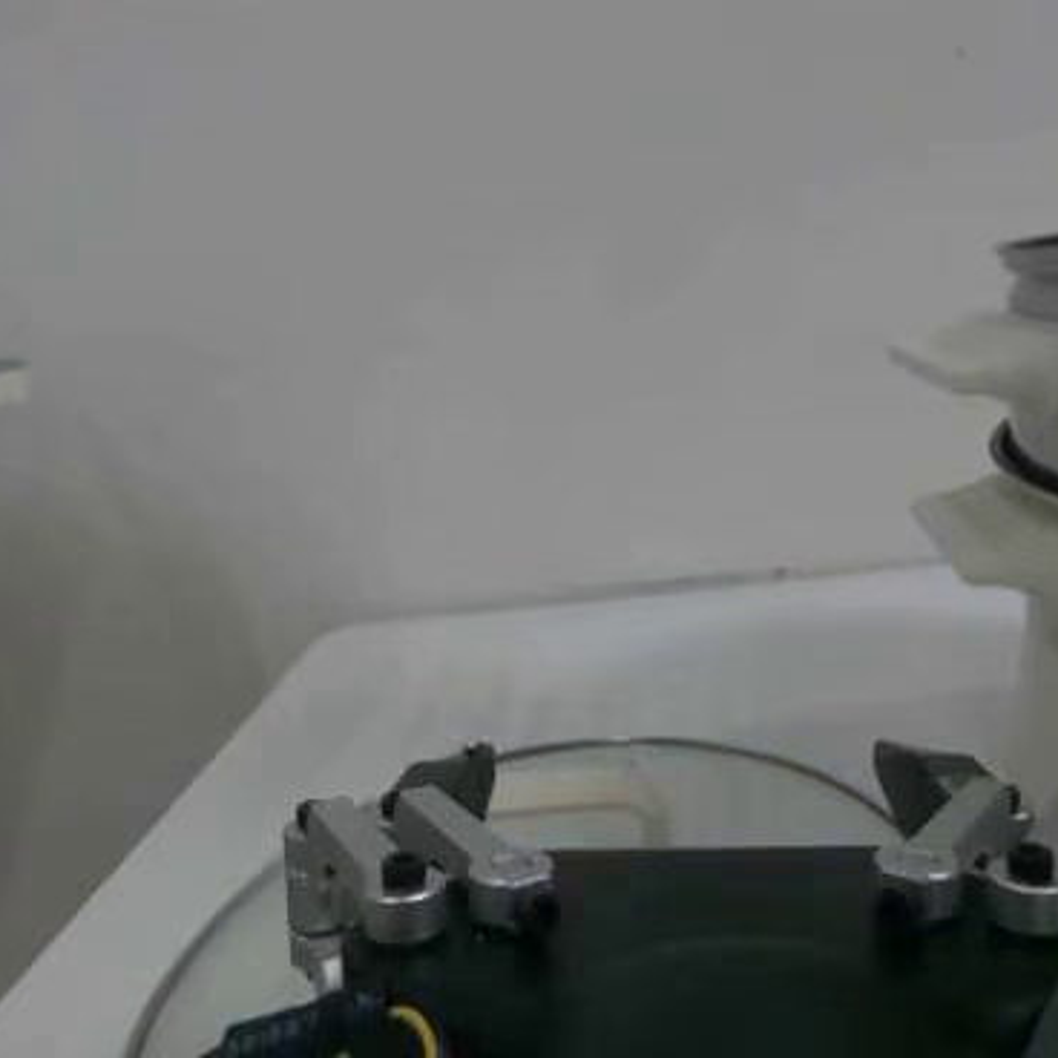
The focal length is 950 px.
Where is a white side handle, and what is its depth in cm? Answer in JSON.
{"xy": [1010, 541], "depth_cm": 29.6}
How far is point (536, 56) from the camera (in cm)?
59.1
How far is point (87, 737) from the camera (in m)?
0.769
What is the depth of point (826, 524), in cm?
67.0
